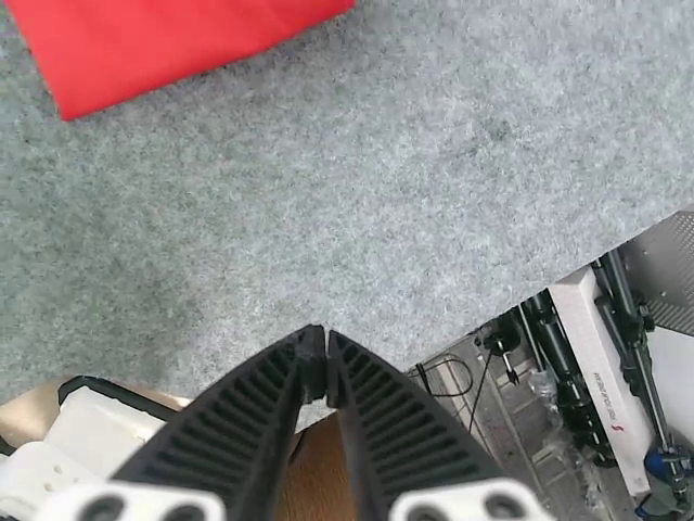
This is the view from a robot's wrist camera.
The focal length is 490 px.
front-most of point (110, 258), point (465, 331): point (110, 258)
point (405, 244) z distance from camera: 275 mm
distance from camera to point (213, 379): 264 mm
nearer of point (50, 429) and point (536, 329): point (50, 429)
